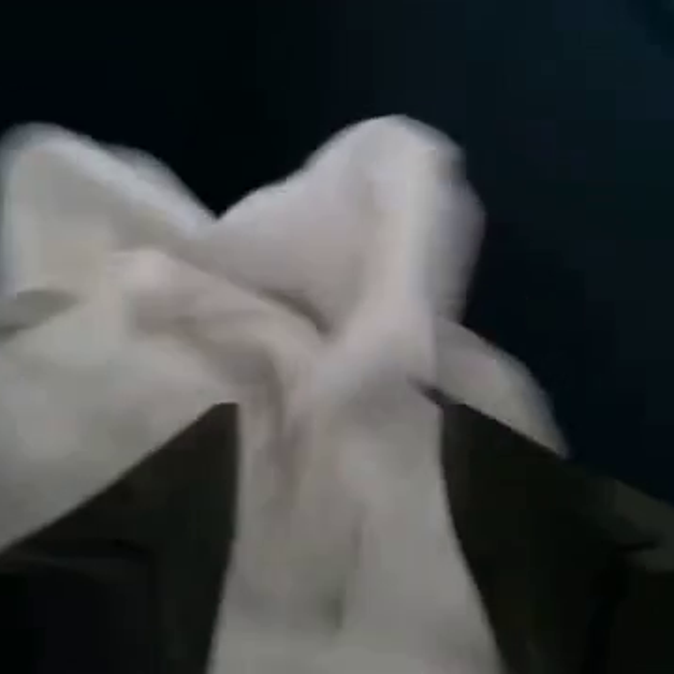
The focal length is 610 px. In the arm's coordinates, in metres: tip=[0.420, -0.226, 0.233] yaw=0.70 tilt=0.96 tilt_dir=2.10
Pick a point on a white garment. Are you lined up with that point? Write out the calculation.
White garment: pixel (248, 375)
Where the gripper would land if lowered vertically: (301, 495)
Gap right in the picture ≈ -0.014 m
Gap up in the picture ≈ 0.026 m
Picture right, in the arm's axes = (cos(yaw), sin(yaw)) = (cos(0.70), sin(0.70)) = (0.765, 0.644)
Picture up, in the arm's axes = (-sin(yaw), cos(yaw)) = (-0.644, 0.765)
Move = gap right × picture right + gap up × picture up = -0.014 × (0.765, 0.644) + 0.026 × (-0.644, 0.765) = (-0.027, 0.011) m
Goal = tip + move = (0.420, -0.226) + (-0.027, 0.011) = (0.393, -0.215) m
Distance to move = √((-0.027)² + 0.011²) = 0.029 m
Lined up (within 0.02 m)? 0.029 ≥ 0.02, so no
